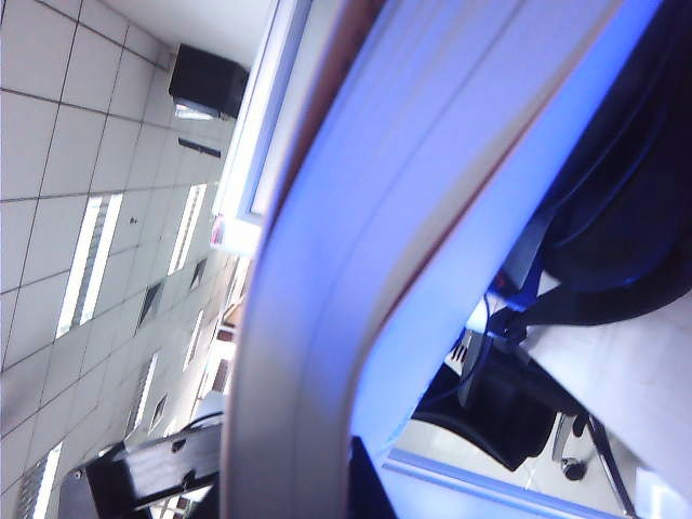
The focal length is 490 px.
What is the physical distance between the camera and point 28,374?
3271mm

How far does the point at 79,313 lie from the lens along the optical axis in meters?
3.66

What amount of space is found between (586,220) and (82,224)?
11.902 ft

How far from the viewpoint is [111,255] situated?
3.86m

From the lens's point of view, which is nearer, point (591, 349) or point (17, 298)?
point (591, 349)

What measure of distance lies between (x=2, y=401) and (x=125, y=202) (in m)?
1.57

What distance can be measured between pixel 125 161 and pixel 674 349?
382.8cm

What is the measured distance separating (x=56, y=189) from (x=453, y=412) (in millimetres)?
2763

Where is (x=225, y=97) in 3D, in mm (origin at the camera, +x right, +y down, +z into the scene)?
(-877, -1108, 3413)

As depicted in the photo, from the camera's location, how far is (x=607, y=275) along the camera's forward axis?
0.30 metres

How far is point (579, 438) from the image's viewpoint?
161.8 cm

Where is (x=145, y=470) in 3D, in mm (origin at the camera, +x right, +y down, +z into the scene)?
(-180, 185, 429)

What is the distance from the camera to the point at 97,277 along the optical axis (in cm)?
376.3

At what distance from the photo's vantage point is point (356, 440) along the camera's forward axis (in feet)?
0.30

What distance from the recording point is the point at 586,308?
1.362 ft

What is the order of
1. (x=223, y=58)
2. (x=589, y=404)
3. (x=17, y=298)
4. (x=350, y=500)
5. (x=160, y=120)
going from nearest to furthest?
(x=350, y=500)
(x=589, y=404)
(x=17, y=298)
(x=223, y=58)
(x=160, y=120)

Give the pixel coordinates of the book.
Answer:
(433, 215)
